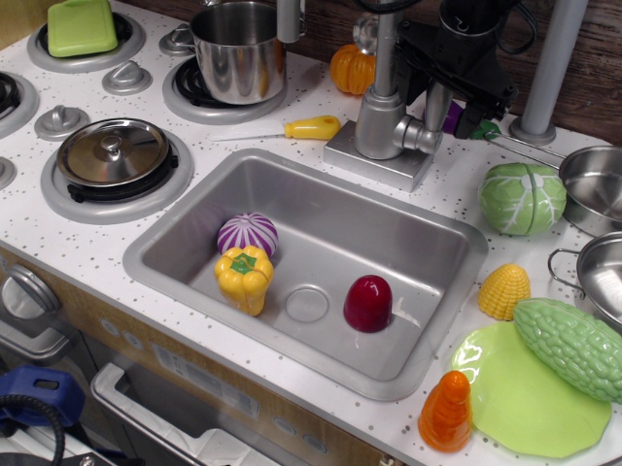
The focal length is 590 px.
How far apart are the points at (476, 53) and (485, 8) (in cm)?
4.8
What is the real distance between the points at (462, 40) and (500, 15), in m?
0.028
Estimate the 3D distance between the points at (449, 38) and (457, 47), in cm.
0.8
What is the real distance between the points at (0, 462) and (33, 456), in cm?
1.5
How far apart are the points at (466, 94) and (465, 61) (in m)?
0.040
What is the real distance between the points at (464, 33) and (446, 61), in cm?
4.2
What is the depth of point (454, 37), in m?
0.384
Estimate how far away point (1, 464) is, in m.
0.268
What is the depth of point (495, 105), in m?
0.431
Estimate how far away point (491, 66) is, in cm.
42.3
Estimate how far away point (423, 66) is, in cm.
45.4
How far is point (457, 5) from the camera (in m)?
0.374
